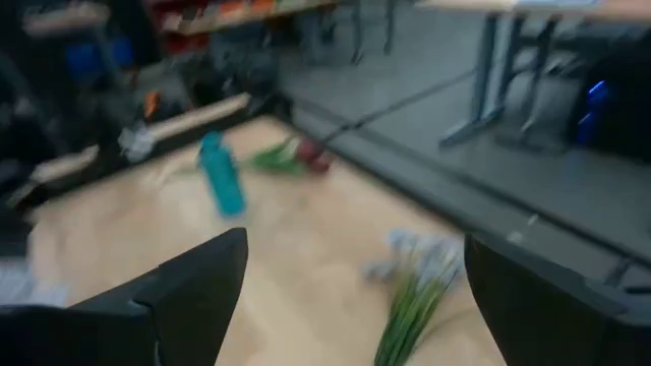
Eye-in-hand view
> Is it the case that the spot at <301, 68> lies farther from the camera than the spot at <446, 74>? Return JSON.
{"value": true}
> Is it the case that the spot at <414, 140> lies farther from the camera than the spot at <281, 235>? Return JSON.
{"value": true}
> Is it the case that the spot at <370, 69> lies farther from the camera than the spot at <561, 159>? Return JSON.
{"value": true}
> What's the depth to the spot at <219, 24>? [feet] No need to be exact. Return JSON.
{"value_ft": 10}
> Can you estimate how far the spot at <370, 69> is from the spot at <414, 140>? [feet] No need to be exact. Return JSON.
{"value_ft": 5}
